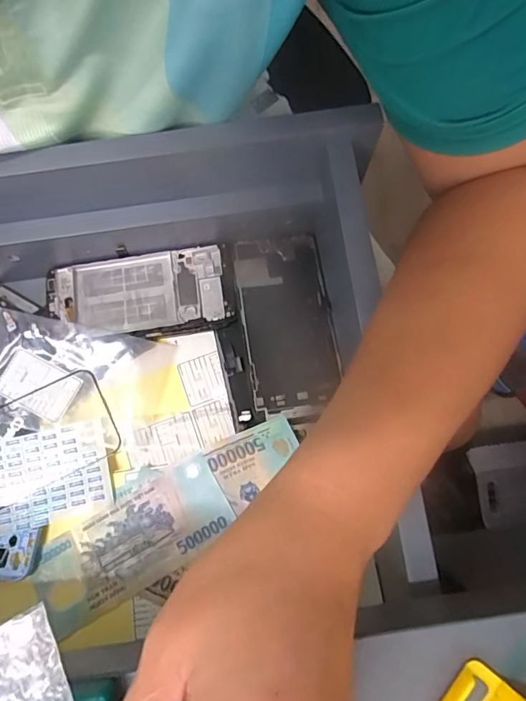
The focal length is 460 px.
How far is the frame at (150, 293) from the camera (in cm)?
38.3
